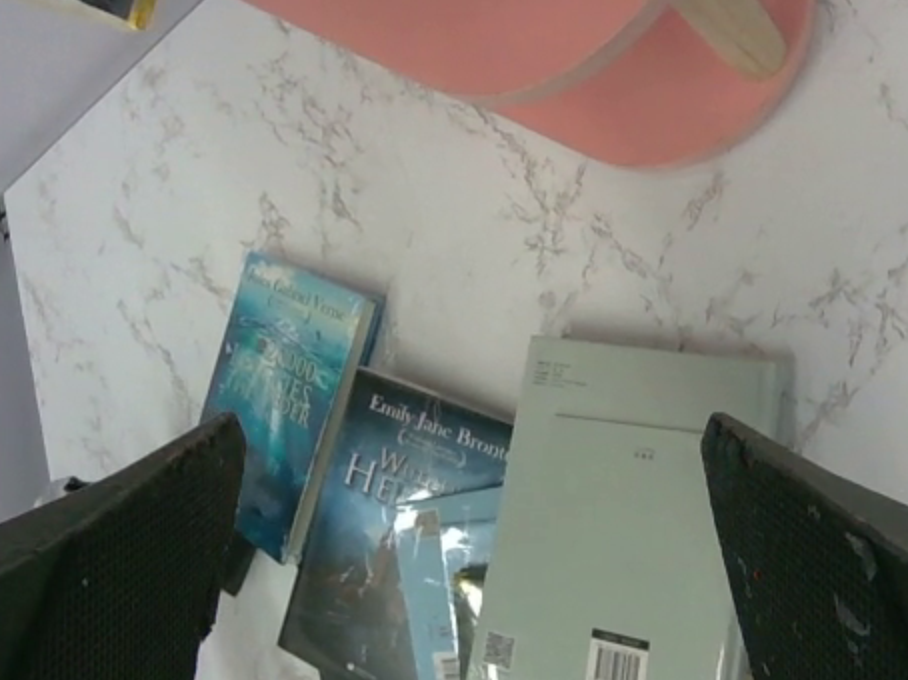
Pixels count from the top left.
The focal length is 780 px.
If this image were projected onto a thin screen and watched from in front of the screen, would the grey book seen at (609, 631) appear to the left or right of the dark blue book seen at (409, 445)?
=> Right.
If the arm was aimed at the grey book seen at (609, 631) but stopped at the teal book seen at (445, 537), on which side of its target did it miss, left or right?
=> Left.
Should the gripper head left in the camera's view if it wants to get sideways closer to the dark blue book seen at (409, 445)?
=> Yes.
